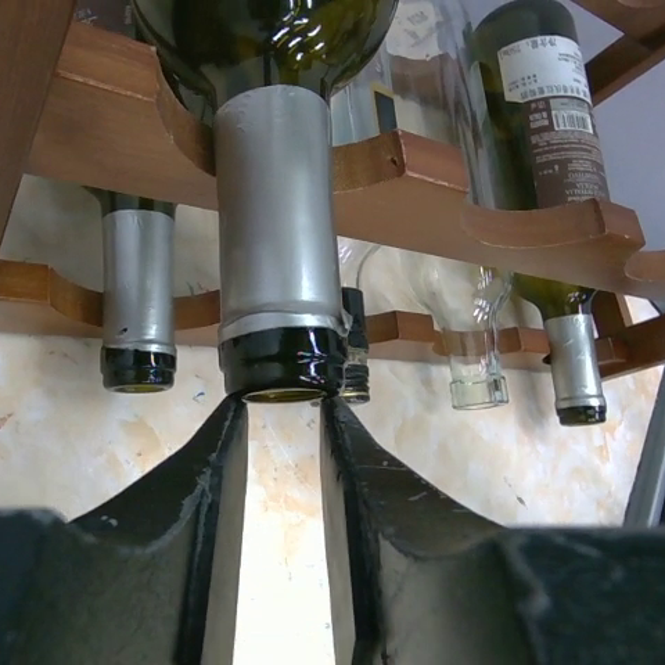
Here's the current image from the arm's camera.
[request] If a vertical line through the gripper splits the frame and I delete the piece holding the green wine bottle near (136,218), is it the right or left piece that gets deleted?
A: right B: left
[reply] B
[request] Once the photo is flipped left to right, which side of the frame holds the wine rack near (71,114), right or left?
A: left B: right
[reply] B
